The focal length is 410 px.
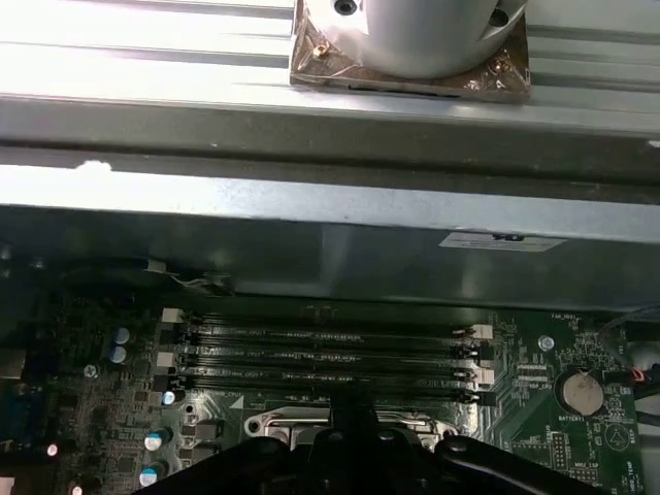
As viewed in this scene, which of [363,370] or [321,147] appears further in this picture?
[363,370]

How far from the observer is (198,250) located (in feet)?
0.487

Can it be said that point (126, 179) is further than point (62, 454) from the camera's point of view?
No

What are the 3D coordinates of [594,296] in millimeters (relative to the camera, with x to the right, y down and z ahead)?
(115, 19, 174)

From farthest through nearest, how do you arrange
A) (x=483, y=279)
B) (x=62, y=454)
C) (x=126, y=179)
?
(x=62, y=454) → (x=483, y=279) → (x=126, y=179)

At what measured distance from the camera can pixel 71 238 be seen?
0.438 feet

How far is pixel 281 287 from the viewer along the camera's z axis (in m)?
0.202

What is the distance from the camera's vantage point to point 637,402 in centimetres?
21.7

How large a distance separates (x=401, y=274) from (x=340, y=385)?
3.00 inches

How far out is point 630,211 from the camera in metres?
0.067

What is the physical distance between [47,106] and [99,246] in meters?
0.087

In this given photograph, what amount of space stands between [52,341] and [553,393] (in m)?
0.251

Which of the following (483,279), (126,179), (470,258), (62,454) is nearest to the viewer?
(126,179)

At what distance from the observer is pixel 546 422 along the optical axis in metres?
0.200

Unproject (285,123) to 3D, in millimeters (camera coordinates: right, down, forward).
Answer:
(-7, -21, 67)

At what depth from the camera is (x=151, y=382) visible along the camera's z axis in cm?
19.9

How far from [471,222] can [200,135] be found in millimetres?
46

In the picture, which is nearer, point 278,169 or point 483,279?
point 278,169

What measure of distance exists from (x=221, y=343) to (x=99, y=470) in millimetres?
79

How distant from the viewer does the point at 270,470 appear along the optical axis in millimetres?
98

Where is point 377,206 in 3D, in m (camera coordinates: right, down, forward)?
(0.008, -0.007, 0.066)

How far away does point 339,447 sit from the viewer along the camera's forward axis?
4.12 inches

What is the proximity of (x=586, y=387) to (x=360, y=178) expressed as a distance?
0.196 m
